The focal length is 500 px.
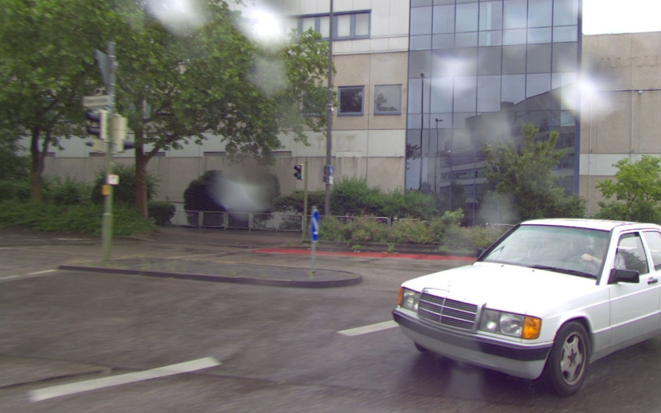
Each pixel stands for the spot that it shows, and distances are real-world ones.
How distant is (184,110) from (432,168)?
15593 millimetres

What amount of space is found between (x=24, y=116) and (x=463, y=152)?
71.7ft

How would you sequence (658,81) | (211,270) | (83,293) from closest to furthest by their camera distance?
(83,293)
(211,270)
(658,81)

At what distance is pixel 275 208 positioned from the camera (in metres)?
26.8

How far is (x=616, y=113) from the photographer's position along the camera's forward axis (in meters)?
37.0

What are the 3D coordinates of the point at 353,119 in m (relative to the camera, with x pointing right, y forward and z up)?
(1.51, 31.56, 5.22)

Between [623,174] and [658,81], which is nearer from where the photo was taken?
[623,174]

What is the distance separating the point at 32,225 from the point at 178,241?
7.97m

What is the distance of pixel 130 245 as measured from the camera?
17729mm

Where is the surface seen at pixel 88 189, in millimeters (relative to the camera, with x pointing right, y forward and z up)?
(-15924, 35083, 1064)

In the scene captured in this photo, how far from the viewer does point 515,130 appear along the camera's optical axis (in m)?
28.2

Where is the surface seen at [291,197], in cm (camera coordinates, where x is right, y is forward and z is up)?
(-198, 2662, 48)

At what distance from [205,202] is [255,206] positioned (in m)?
2.93

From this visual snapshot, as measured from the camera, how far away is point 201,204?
28225 mm

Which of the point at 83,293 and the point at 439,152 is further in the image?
the point at 439,152

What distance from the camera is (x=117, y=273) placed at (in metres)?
9.93

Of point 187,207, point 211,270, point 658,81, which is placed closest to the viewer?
point 211,270

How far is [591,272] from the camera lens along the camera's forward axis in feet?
14.7

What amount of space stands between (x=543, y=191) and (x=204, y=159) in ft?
74.0

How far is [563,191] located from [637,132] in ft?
65.7

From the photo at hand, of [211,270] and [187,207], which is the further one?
[187,207]

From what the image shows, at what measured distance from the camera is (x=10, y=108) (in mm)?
22740

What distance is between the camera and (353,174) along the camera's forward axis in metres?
31.4
